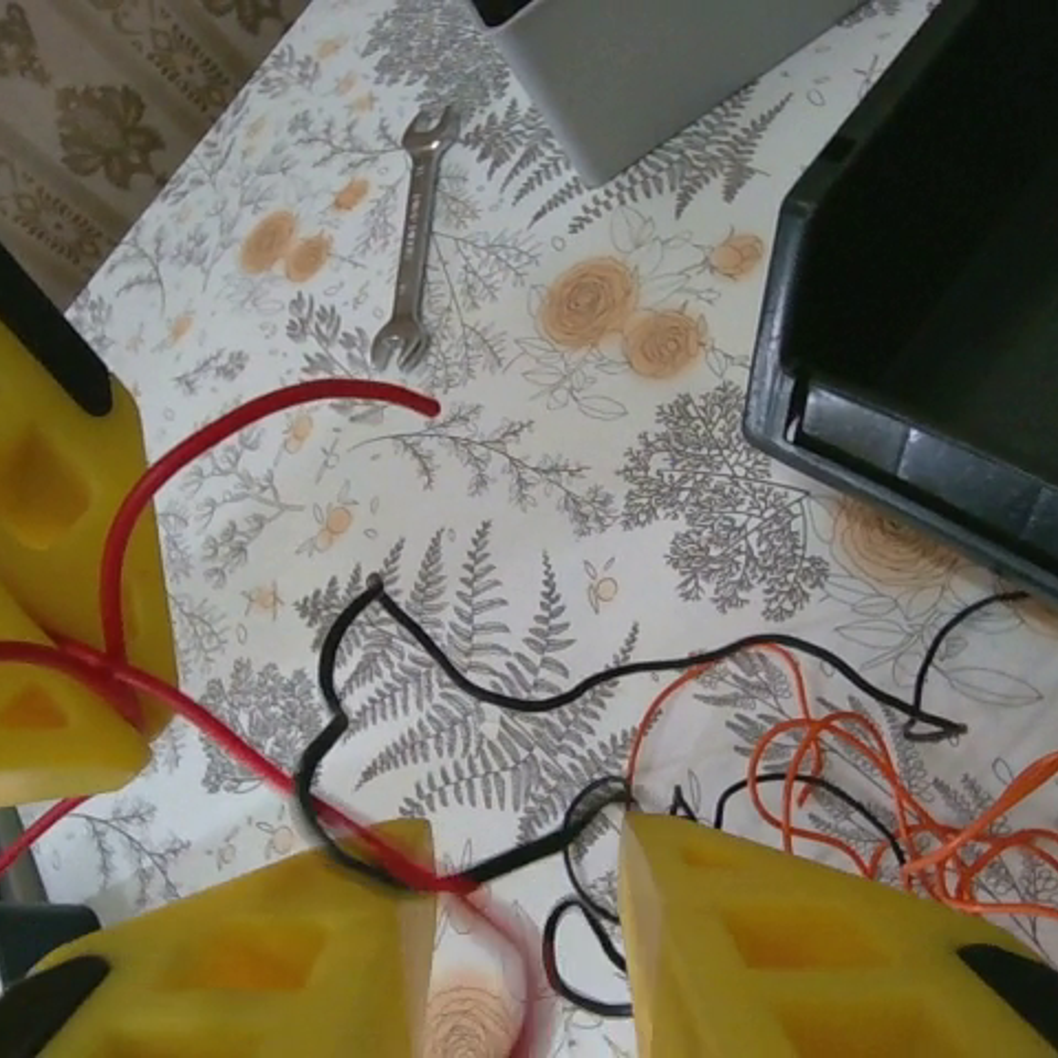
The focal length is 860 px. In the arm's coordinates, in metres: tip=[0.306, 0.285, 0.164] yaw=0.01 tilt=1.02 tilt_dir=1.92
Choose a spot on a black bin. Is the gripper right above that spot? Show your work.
Black bin: at (953, 472)
Spot straight below the gripper: (817, 926)
Offset right in the picture ≈ 0.055 m
Offset up in the picture ≈ 0.090 m
Picture right, in the arm's axes = (cos(yaw), sin(yaw)) = (cos(0.01), sin(0.01)) = (1.000, 0.010)
Picture up, in the arm's axes = (-sin(yaw), cos(yaw)) = (-0.010, 1.000)
Move = offset right × picture right + offset up × picture up = 0.055 × (1.000, 0.010) + 0.090 × (-0.010, 1.000) = (0.054, 0.091) m
Target = tip + move = (0.306, 0.285) + (0.054, 0.091) = (0.360, 0.376) m
Length of the move = √(0.054² + 0.091²) = 0.106 m
Lined up (within 0.02 m)? 0.106 ≥ 0.02, so no
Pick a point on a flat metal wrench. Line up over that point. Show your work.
Flat metal wrench: at (404, 276)
Spot straight below the gripper: (817, 926)
Offset right in the picture ≈ -0.130 m
Offset up in the picture ≈ 0.266 m
Picture right, in the arm's axes = (cos(yaw), sin(yaw)) = (cos(0.01), sin(0.01)) = (1.000, 0.010)
Picture up, in the arm's axes = (-sin(yaw), cos(yaw)) = (-0.010, 1.000)
Move = offset right × picture right + offset up × picture up = -0.130 × (1.000, 0.010) + 0.266 × (-0.010, 1.000) = (-0.133, 0.265) m
Target = tip + move = (0.306, 0.285) + (-0.133, 0.265) = (0.173, 0.550) m
Length of the move = √((-0.133)² + 0.265²) = 0.297 m
Lined up to begin with (within 0.02 m)? 0.297 ≥ 0.02, so no
